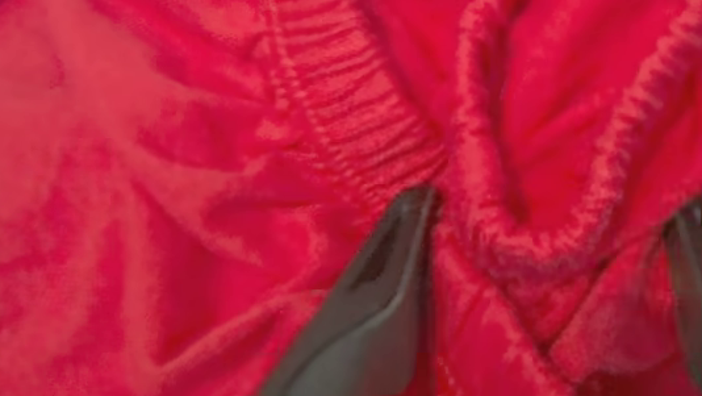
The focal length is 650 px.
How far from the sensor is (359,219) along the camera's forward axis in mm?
109

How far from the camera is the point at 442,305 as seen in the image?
0.302 ft

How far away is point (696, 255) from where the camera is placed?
8.0 cm

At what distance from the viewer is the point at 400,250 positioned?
0.092 metres

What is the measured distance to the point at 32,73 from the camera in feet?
0.460

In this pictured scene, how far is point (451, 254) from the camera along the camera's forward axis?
92 millimetres
